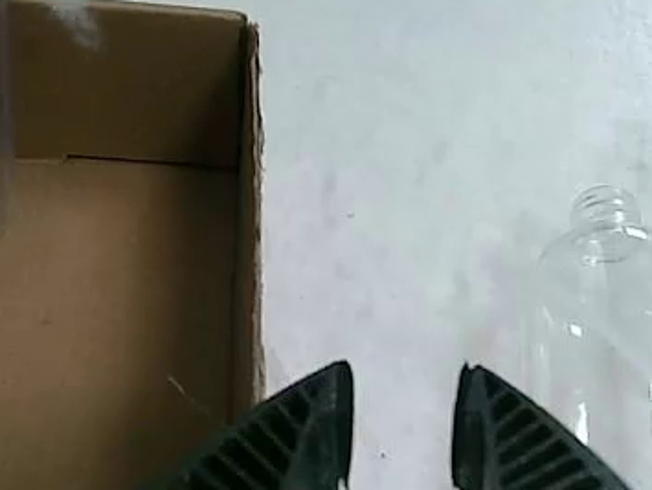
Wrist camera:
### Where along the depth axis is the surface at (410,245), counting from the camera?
about 26.5 centimetres

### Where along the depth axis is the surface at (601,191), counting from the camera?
about 29.6 centimetres

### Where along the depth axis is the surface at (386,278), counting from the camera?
about 25.4 centimetres

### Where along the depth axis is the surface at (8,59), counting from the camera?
about 23.2 centimetres

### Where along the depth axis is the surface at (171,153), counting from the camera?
about 26.6 centimetres

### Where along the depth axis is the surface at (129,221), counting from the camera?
about 25.5 centimetres

